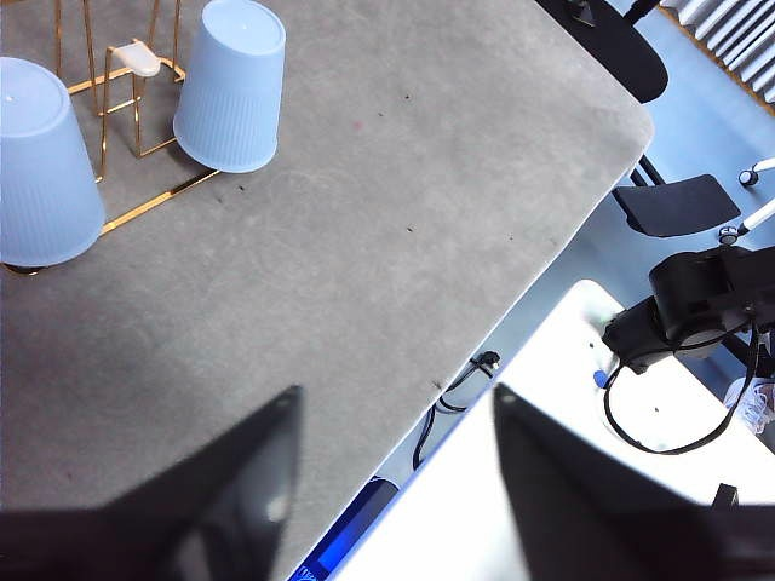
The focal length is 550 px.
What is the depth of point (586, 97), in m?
0.809
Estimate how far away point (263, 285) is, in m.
0.462
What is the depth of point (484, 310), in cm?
54.5
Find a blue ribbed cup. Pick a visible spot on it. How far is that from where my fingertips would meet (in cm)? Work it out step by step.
Where the fingertips would meet: at (396, 402), depth ~ 13.3 cm
Blue ribbed cup: at (224, 126), depth ~ 41.7 cm
Forward = object depth - fingertip depth = 41.7 - 13.3 = 28.4 cm
Right of the fingertips ~ -13.0 cm
Down from the fingertips ~ -15.2 cm
Distance = sqrt(forward**2 + right**2 + down**2) = sqrt(28.4**2 + (-13.0)**2 + (-15.2)**2) = 34.7 cm
